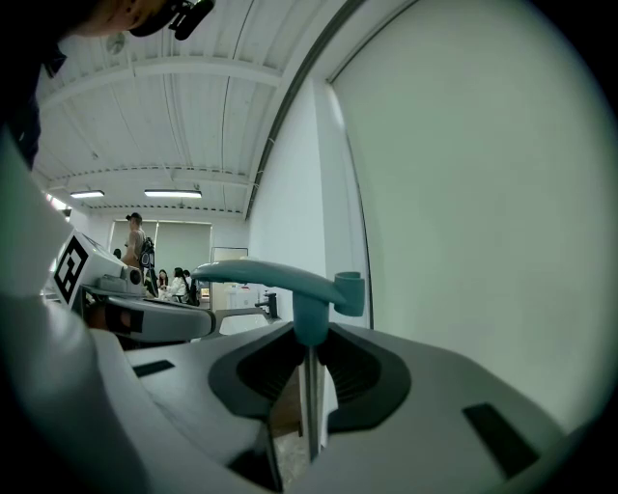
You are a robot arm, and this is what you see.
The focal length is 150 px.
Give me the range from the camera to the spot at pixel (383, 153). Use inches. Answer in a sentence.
It's roughly 20.5 inches from the lens.
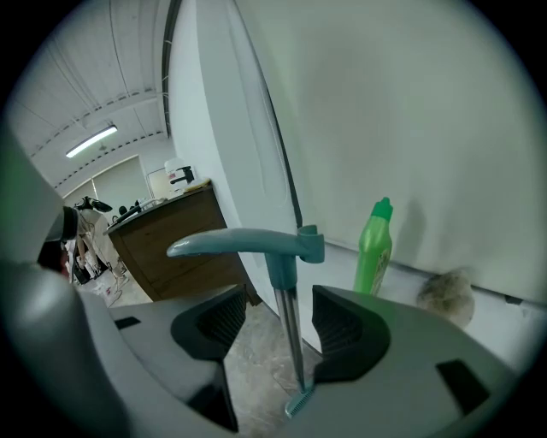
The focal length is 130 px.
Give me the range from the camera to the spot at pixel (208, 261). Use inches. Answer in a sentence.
It's roughly 22.2 inches from the lens.
